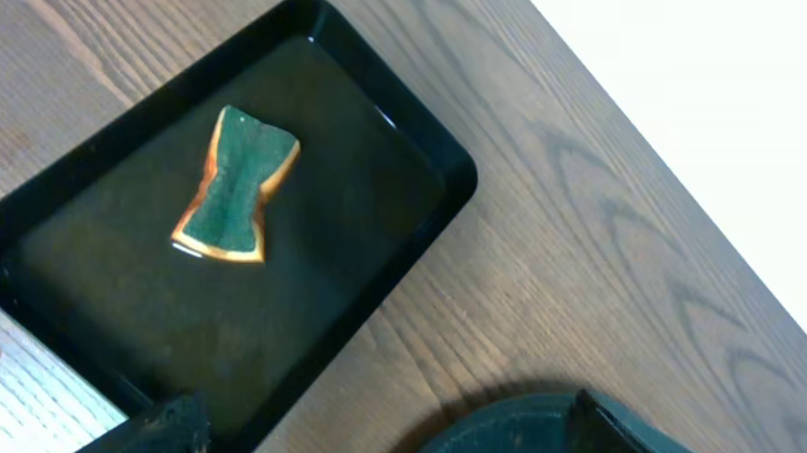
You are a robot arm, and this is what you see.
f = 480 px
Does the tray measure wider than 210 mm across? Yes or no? yes
